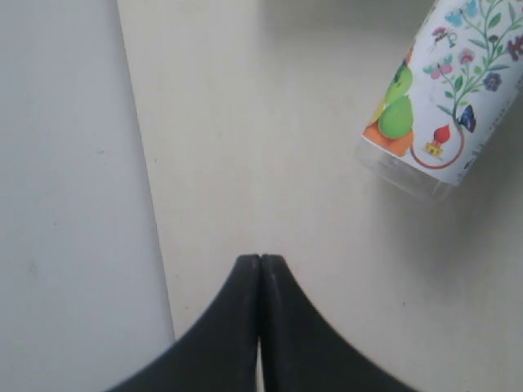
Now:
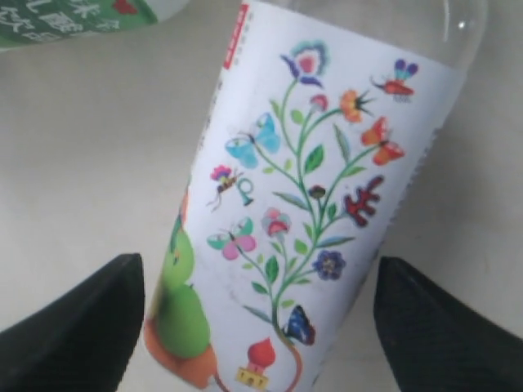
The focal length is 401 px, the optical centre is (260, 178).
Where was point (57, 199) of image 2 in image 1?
[295, 63]
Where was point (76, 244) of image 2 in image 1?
[295, 94]
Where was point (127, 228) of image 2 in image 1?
[333, 89]
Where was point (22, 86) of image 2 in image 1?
out of view
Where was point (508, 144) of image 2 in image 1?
out of view
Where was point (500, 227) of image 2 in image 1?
out of view
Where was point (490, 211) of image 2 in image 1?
out of view
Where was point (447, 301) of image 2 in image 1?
on the gripper
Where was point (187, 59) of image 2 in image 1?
out of view
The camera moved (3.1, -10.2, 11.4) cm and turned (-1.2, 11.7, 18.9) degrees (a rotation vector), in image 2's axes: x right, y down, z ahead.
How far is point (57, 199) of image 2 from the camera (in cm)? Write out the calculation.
Match in image 1: (295, 63)
Lens distortion: small
Corrected for the turn = (295, 63) rotated by (1.2, -11.7, -18.9) degrees = (173, 61)
Shift in y = 61 - 199 = -138 px
Pixels from centre = 61 - 178 = -117 px
Depth = (focal length * move down - pixels from centre * move ahead) / shift = (401 * (-10.2) - (-117) * 11.4) / (-138) = (-4090.2 - (-1333.8)) / (-138) = -2756.4 / (-138) = 20.0 cm
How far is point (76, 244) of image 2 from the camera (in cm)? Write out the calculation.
Match in image 1: (295, 94)
Lens distortion: small
Corrected for the turn = (295, 94) rotated by (1.2, -11.7, -18.9) degrees = (183, 91)
Shift in y = 91 - 244 = -153 px
Pixels from centre = 91 - 178 = -87 px
Depth = (focal length * move down - pixels from centre * move ahead) / shift = (401 * (-10.2) - (-87) * 11.4) / (-153) = (-4090.2 - (-991.8)) / (-153) = -3098.4 / (-153) = 20.3 cm
